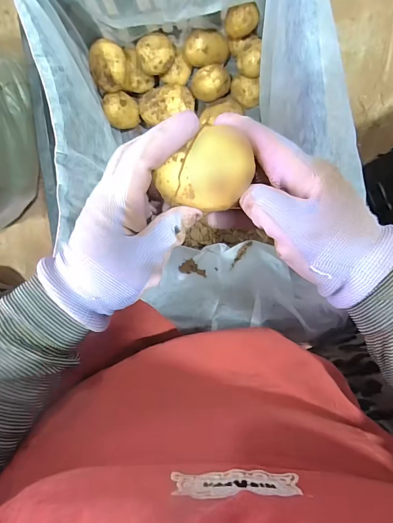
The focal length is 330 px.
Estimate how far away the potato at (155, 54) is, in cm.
55.5
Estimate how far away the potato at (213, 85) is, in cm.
56.4
